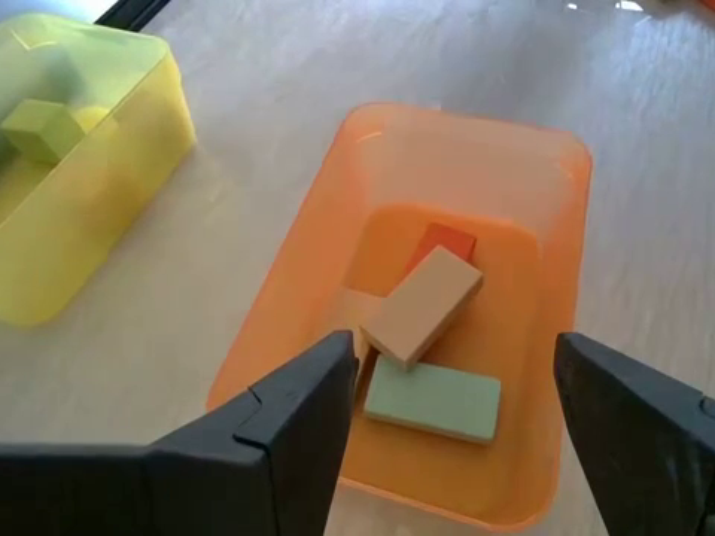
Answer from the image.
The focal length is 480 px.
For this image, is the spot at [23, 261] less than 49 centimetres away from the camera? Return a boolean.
True
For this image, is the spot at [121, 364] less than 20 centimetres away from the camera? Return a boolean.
False
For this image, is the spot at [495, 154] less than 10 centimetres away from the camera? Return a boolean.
False
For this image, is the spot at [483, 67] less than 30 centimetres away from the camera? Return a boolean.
False
